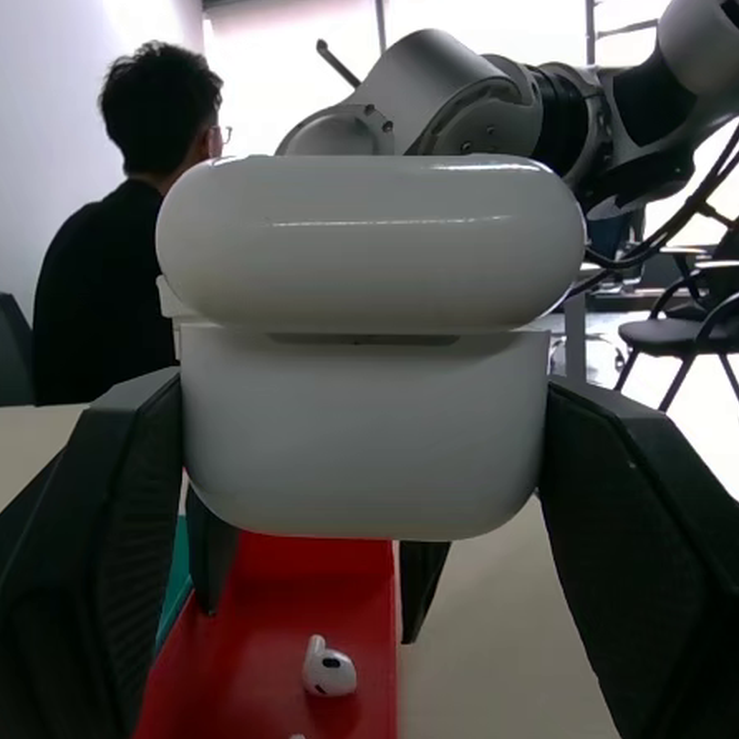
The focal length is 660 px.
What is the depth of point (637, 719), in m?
0.067
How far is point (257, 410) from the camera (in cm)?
8.8
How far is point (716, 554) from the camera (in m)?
0.058
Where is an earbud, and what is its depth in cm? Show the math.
Pixel: (332, 675)
Opposite edges: (304, 666), (353, 666)
Span in the image = 353 - 304 = 49 px
Actual span ≈ 2.0 cm
Depth = focal length · actual span / span in the image = 660 · 2.0 / 49 = 26.9 cm
